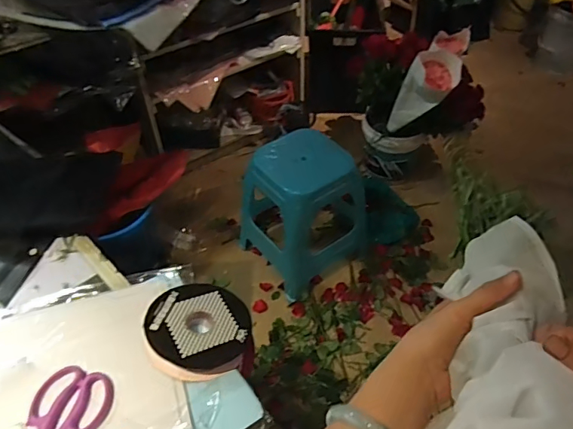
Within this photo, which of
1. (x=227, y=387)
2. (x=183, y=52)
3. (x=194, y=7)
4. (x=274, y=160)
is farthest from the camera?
(x=183, y=52)

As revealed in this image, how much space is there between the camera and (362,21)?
2250mm

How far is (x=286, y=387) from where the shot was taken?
1.38m

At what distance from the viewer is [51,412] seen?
1.954 feet

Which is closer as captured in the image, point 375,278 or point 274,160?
point 274,160

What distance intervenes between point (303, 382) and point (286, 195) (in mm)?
552

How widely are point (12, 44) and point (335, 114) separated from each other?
4.229 feet

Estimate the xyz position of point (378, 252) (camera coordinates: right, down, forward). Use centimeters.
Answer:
(33.7, 13.9, 171.9)

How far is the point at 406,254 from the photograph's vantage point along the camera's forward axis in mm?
1702

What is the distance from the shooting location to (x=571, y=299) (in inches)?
56.88

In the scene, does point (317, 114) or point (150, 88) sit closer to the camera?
point (150, 88)

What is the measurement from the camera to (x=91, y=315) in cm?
68.6

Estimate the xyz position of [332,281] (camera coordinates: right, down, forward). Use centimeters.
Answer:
(15.8, 23.3, 163.2)

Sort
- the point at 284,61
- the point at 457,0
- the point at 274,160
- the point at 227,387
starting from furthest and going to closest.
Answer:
the point at 457,0 → the point at 284,61 → the point at 274,160 → the point at 227,387

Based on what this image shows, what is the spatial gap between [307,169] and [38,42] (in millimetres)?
857

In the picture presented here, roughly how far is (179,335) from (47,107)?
111.2 cm

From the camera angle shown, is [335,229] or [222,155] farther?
[222,155]

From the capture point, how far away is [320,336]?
1.48 metres

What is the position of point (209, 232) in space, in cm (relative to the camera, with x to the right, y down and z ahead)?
(-28.3, 6.5, 174.7)

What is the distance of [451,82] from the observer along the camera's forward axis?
1.42 metres

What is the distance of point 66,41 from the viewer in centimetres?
141.2

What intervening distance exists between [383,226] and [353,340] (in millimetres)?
465

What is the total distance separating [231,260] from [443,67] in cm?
94.1
